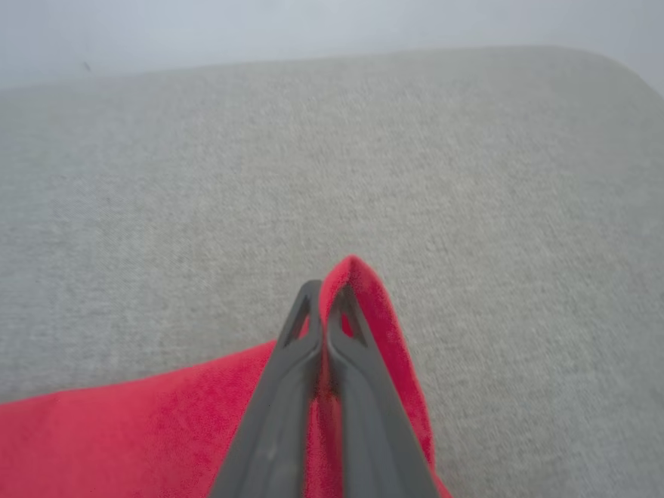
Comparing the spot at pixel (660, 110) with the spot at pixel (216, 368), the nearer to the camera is the spot at pixel (216, 368).
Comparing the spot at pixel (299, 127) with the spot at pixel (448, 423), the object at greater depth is the spot at pixel (299, 127).
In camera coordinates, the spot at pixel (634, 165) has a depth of 22.0 centimetres.
